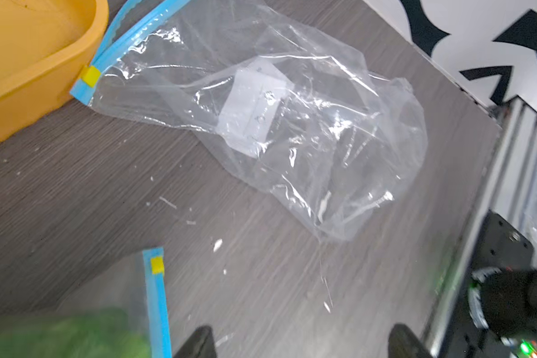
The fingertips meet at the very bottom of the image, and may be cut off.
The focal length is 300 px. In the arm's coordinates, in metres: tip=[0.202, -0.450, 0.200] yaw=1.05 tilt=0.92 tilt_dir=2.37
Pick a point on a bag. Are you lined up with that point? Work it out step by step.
Bag: at (214, 66)
Spot straight below the gripper: (228, 324)
Error right in the picture ≈ -0.037 m
Error up in the picture ≈ 0.229 m
Picture right, in the arm's axes = (cos(yaw), sin(yaw)) = (cos(1.05), sin(1.05)) = (0.498, 0.867)
Picture up, in the arm's axes = (-sin(yaw), cos(yaw)) = (-0.867, 0.498)
Move = error right × picture right + error up × picture up = -0.037 × (0.498, 0.867) + 0.229 × (-0.867, 0.498) = (-0.217, 0.082) m
Target = tip + move = (0.202, -0.450) + (-0.217, 0.082) = (-0.015, -0.368) m
Length of the move = √((-0.217)² + 0.082²) = 0.232 m
Lined up (within 0.02 m)? 0.232 ≥ 0.02, so no
